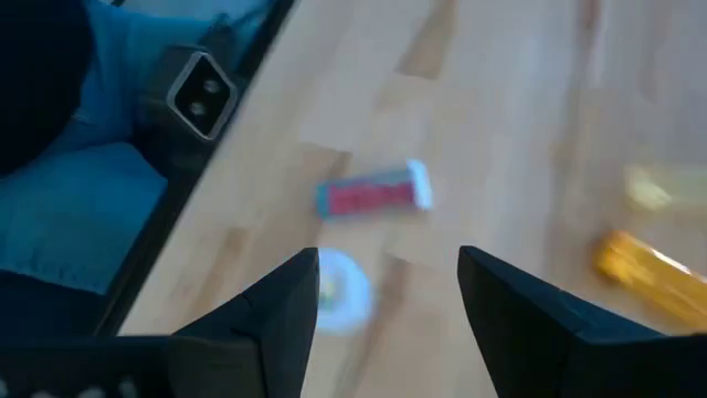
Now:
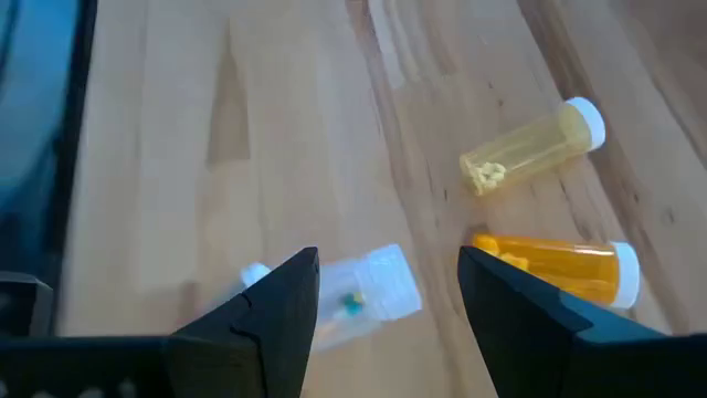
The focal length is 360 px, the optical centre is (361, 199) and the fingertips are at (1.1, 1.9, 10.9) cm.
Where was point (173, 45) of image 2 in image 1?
out of view
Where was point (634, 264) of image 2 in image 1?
out of view
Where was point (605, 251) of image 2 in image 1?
out of view
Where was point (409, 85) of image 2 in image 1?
[606, 90]
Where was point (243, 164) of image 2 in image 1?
[429, 82]
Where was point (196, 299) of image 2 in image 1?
[344, 167]
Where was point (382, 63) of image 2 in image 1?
[590, 62]
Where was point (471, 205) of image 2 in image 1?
[619, 206]
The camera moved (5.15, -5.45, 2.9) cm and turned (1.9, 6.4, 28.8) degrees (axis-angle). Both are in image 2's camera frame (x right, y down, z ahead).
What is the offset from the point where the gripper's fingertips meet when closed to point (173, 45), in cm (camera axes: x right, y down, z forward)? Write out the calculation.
In image 1: out of view, so can't triangulate
Depth ≈ 27.3 cm
Right of the camera ≈ -14.4 cm
Down from the camera ≈ -11.8 cm
From the fingertips = (right, down, depth) - fingertips = (-14.4, -11.8, 27.3) - (1.1, 1.9, 10.9) = (-15.5, -13.7, 16.4) cm
If I closed now, would that point be between the fingertips? no
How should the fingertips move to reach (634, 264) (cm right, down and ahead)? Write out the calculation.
In image 1: out of view, so can't triangulate
Depth ≈ 14.1 cm
Right of the camera = (x - centre x) * depth / focal length = (634 - 361) * 14.1 / 360 = 10.7 cm
Down from the camera = (y - centre y) * depth / focal length = (264 - 199) * 14.1 / 360 = 2.5 cm
From the fingertips = (right, down, depth) - fingertips = (10.7, 2.5, 14.1) - (1.1, 1.9, 10.9) = (9.6, 0.6, 3.2) cm
If I closed now, would that point be between the fingertips? no
